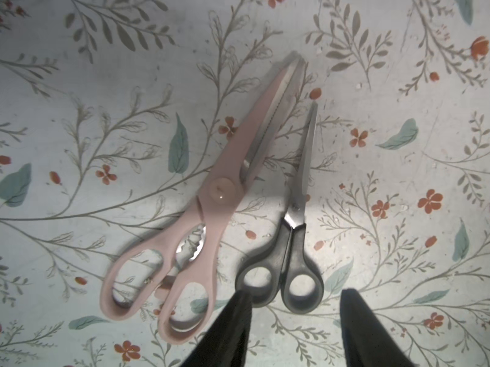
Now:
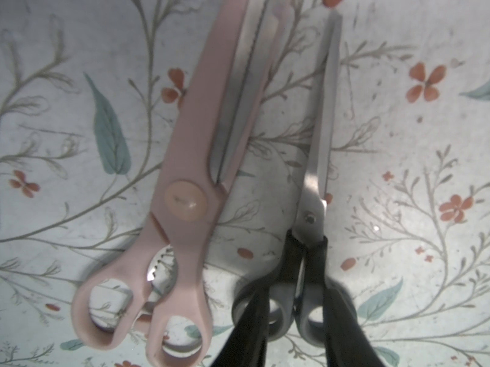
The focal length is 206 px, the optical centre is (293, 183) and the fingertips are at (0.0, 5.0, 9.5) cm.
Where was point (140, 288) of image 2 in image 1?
[170, 258]
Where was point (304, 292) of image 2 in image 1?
[288, 266]
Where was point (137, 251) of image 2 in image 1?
[177, 226]
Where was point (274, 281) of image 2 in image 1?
[268, 254]
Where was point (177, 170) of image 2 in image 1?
[222, 171]
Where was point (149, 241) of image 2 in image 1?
[189, 219]
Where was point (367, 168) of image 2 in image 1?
[330, 180]
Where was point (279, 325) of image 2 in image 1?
[267, 295]
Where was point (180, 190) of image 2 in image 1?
[222, 183]
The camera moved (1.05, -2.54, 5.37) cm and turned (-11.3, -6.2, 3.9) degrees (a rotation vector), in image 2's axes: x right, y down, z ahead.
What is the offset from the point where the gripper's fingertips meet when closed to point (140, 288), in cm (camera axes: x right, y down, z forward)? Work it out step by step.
In image 1: (170, 258)
Lens distortion: small
With the camera's turn undone = (170, 258) rotated by (11.3, 6.2, -3.9) degrees = (207, 218)
Disparity in y = 218 − 288 = -70 px
Pixels from centre = 218 − 183 = 35 px
Depth = (focal length × move down − pixels from centre × move ahead) / disparity = (206 × (-2.54) − 35 × 5.37) / (-70) = (-523.24 − 187.95) / (-70) = -711.19 / (-70) = 10.2 cm
Right of the camera ≈ -7.6 cm
Down from the camera ≈ 4.9 cm
Offset = (right, down, depth) − fingertips = (-7.6, 4.9, 10.2) − (0.0, 5.0, 9.5) = (-7.6, -0.1, 0.7) cm
Would the fingertips close on that exact spot? no
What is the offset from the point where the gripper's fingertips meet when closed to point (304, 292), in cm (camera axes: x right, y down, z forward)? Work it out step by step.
In image 1: (288, 266)
Lens distortion: small
With the camera's turn undone = (288, 266) rotated by (11.3, 6.2, -3.9) degrees = (314, 221)
Disparity in y = 221 − 292 = -71 px
Pixels from centre = 221 − 183 = 38 px
Depth = (focal length × move down − pixels from centre × move ahead) / disparity = (206 × (-2.54) − 38 × 5.37) / (-71) = (-523.24 − 204.06) / (-71) = -727.3 / (-71) = 10.2 cm
Right of the camera ≈ 0.6 cm
Down from the camera ≈ 5.1 cm
Offset = (right, down, depth) − fingertips = (0.6, 5.1, 10.2) − (0.0, 5.0, 9.5) = (0.6, 0.1, 0.7) cm
Would the fingertips close on that exact spot? maybe
